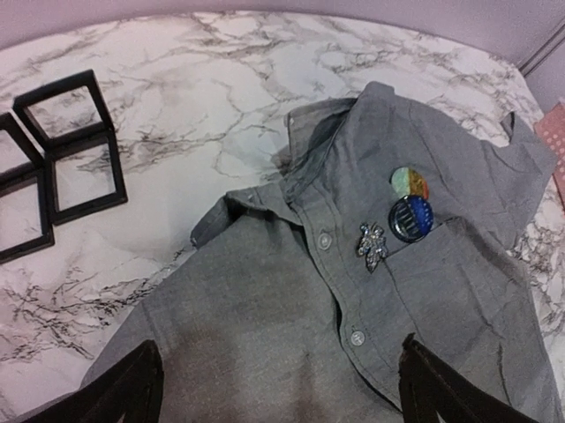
Query: Seen from the camera, would moving rightward make the gripper's sideways miss of the silver leaf-shaped brooch at (371, 244) worse?
Result: no
Query: If this photo were printed as a transparency, would the round multicoloured badge at (410, 182) appear on the right or left when viewed face-up?
Result: right
